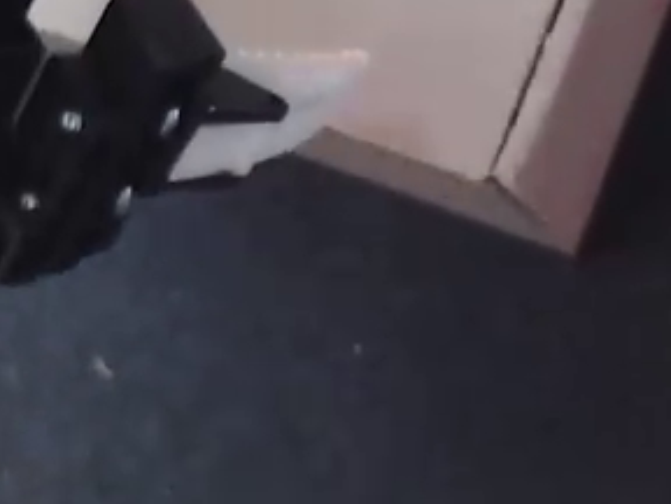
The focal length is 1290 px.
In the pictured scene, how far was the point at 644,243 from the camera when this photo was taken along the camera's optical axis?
35.9 cm

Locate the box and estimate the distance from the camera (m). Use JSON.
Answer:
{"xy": [564, 38], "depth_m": 0.282}

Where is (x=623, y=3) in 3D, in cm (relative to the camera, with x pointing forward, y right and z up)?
(31.3, 7.2, 6.3)

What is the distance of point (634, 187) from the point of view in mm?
363

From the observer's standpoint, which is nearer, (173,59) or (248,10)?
(173,59)

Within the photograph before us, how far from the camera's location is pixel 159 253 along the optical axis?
40.8 centimetres

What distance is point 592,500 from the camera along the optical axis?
351mm

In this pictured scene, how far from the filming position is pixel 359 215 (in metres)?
0.388

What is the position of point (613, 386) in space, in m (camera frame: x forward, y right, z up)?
(0.354, 0.078, -0.038)

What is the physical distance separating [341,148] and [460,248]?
59 mm

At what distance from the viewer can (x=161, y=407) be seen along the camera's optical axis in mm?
398

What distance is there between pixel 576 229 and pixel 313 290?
8.3cm

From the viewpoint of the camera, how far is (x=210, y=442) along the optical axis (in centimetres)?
39.1

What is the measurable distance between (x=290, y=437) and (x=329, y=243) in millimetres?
59

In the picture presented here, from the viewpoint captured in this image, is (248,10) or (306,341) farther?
(306,341)

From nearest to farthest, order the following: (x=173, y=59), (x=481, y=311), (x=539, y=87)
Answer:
(x=173, y=59)
(x=539, y=87)
(x=481, y=311)

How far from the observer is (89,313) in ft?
1.353

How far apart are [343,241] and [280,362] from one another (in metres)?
0.041
